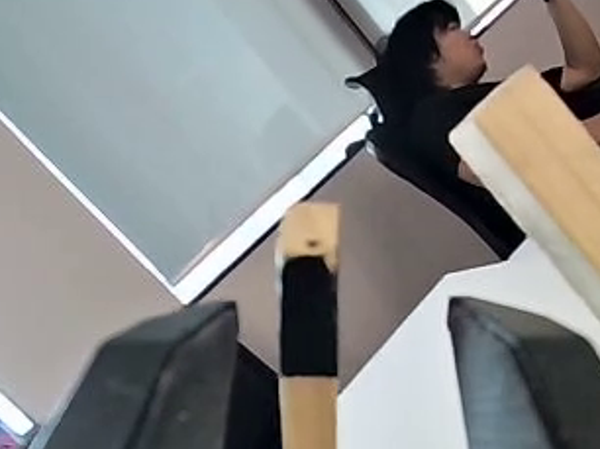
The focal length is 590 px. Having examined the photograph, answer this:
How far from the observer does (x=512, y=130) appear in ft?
0.67

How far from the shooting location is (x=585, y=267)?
0.19 metres

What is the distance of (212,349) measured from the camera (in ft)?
0.28

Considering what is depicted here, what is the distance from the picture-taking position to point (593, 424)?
0.06m

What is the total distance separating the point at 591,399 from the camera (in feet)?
0.21

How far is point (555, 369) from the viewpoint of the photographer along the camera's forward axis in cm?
6.9
